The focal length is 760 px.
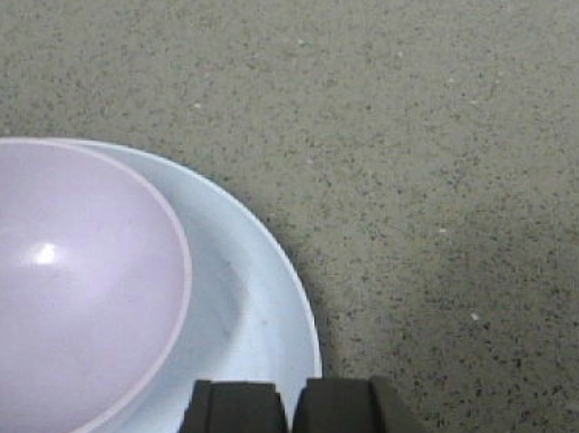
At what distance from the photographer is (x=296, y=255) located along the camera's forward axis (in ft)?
1.17

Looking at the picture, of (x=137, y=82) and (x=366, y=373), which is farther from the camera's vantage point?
(x=137, y=82)

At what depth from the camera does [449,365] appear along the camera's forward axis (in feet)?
1.08

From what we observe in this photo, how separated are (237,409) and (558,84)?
0.40 metres

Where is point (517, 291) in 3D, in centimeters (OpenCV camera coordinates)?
(10.7, 3.5, 35.7)

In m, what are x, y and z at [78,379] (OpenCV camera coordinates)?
(-0.083, 0.064, 0.300)

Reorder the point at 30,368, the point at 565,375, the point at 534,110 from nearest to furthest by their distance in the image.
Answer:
the point at 30,368, the point at 565,375, the point at 534,110

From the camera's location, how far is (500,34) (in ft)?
1.57

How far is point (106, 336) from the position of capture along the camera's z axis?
0.31m

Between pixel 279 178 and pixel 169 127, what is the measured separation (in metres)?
0.07

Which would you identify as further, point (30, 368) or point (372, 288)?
point (372, 288)

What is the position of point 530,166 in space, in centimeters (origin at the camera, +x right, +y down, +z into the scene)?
(12.8, -2.7, 40.9)

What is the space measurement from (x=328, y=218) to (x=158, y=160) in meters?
0.09

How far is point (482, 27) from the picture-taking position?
482mm

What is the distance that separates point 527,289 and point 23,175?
230 millimetres

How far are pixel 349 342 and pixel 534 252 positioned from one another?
109 mm

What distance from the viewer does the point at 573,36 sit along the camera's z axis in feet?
1.59

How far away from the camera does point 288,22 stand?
467 millimetres

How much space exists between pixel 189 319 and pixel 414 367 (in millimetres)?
98

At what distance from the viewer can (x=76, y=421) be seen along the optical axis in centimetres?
29.0

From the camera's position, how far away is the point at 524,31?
48.3 cm

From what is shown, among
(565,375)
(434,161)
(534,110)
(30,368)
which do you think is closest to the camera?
(30,368)
